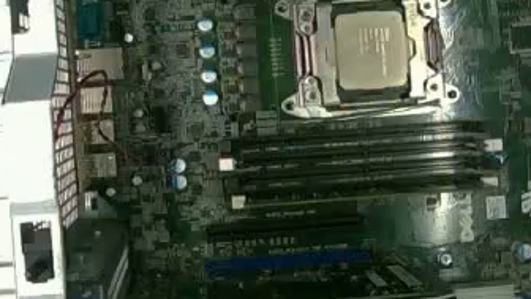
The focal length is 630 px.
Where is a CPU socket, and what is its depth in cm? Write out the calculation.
Location: (369, 43)
Edge pixels: (295, 56), (443, 44)
Size in pixels = sqrt((443 - 295)**2 + (56 - 44)**2) = 148 px
Real size ~ 8.5 cm
Depth = focal length * real size / size in pixels = 630 * 8.5 / 148 = 36.2 cm
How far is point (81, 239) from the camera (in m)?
0.306
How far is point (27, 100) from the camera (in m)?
0.205
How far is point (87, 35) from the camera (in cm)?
34.6
